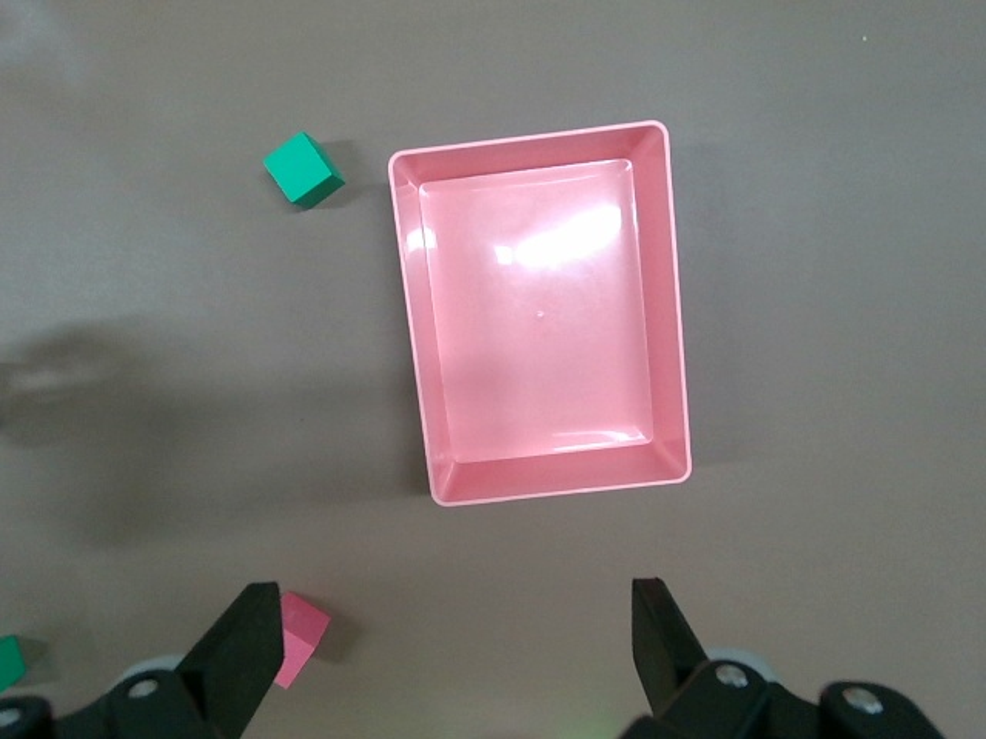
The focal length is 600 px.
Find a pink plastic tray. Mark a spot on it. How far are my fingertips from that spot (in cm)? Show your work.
Where the fingertips would meet: pixel (457, 588), depth ≈ 16.4 cm
Pink plastic tray: pixel (539, 262), depth ≈ 61.4 cm
Forward = object depth - fingertip depth = 61.4 - 16.4 = 45.0 cm
Right of the fingertips ≈ 5.5 cm
Down from the fingertips ≈ -17.2 cm
Total distance = √(forward² + right² + down²) = √(45.0² + 5.5² + (-17.2)²) = 48.5 cm
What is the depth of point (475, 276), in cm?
61.9
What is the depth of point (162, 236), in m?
0.620
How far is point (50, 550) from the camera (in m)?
0.676
